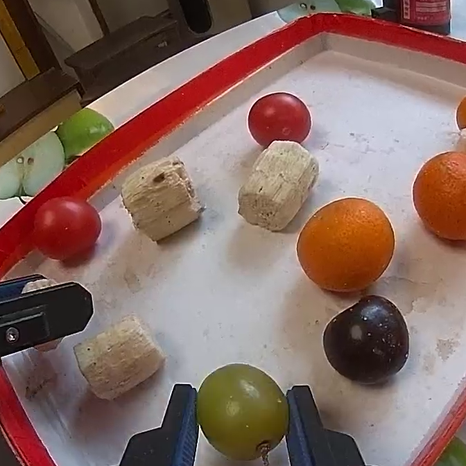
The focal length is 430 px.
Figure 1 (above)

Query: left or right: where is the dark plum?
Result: Right.
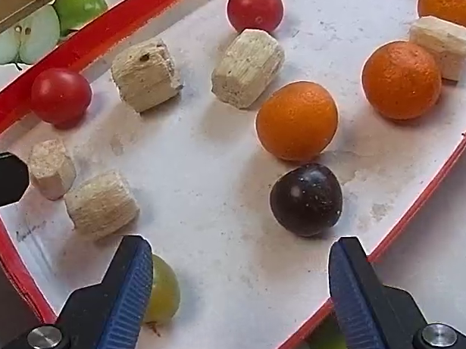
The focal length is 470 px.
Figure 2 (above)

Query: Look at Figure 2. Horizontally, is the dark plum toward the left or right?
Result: Right.
